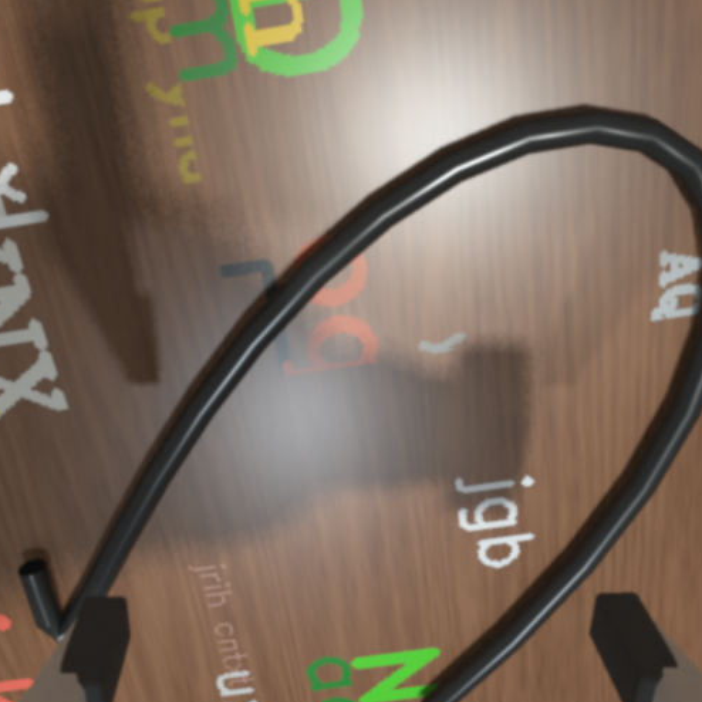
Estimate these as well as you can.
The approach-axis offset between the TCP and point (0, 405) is 0.046 m.
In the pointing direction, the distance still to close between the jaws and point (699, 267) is 0.045 m.
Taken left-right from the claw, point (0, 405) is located 0.071 m left.
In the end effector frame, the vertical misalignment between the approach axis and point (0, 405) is 0.015 m up.
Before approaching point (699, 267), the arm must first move 0.067 m right and 0.044 m up.
